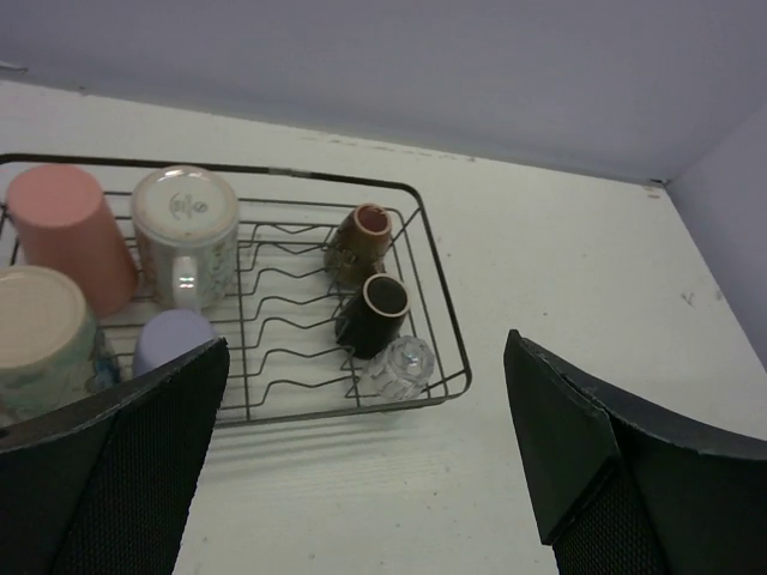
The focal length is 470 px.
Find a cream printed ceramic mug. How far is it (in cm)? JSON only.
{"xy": [185, 216], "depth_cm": 38.2}
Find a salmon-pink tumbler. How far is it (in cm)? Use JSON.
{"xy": [65, 224], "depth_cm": 33.7}
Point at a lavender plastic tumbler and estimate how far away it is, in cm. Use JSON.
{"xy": [174, 332], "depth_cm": 34.5}
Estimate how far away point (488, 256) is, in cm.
67.2
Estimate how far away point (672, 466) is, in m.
0.063
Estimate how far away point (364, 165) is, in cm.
68.7
